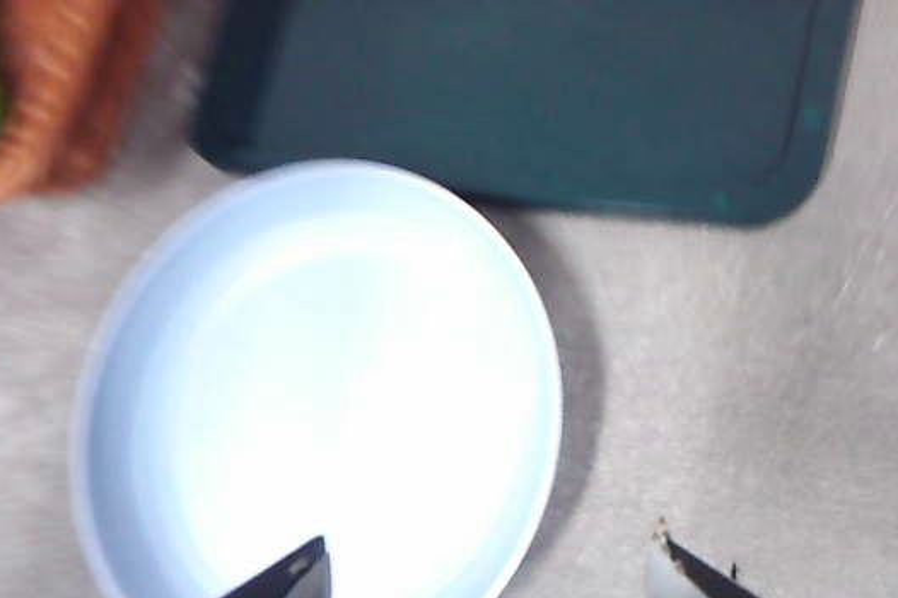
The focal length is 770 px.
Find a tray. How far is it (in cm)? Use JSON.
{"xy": [530, 94], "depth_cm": 30.2}
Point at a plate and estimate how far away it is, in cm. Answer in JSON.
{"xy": [314, 410], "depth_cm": 31.0}
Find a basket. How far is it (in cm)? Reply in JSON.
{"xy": [50, 87], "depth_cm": 29.2}
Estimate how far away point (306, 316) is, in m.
0.319
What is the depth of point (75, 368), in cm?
35.2
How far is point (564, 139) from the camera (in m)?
0.295
